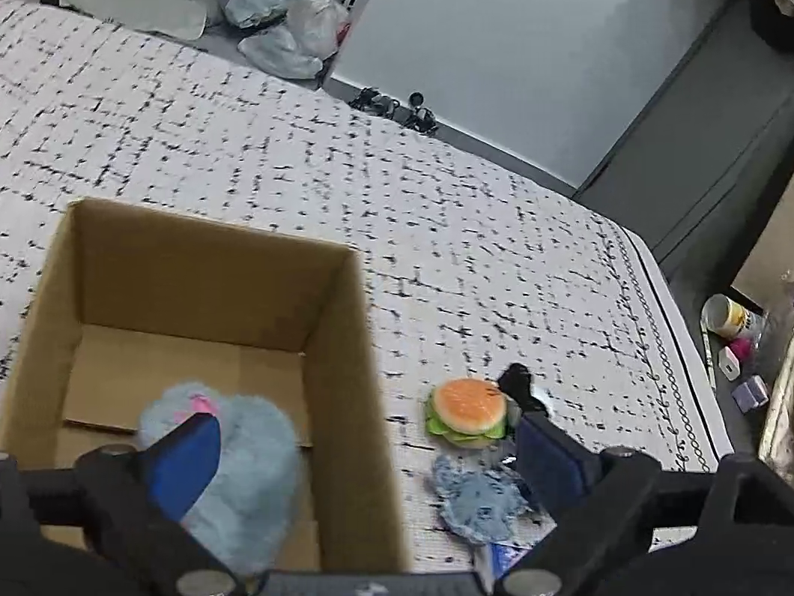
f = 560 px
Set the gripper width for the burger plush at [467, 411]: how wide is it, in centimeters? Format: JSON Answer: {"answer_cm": 5}
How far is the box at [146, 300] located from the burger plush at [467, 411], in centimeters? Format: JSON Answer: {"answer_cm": 21}
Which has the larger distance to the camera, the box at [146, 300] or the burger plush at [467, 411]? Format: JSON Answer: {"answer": "burger plush"}
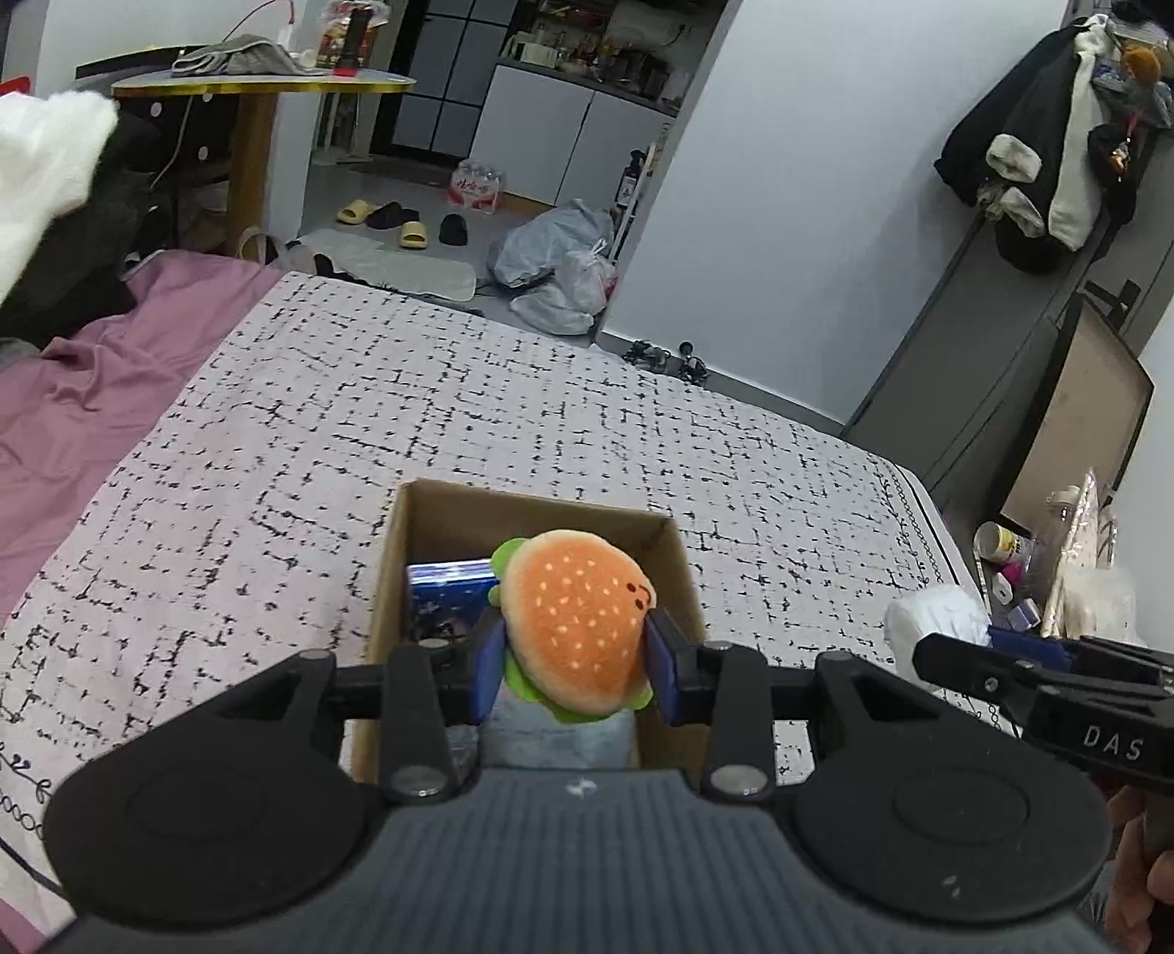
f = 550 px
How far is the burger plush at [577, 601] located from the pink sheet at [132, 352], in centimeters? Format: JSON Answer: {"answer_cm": 54}
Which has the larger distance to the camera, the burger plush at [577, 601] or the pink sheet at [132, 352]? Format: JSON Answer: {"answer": "pink sheet"}
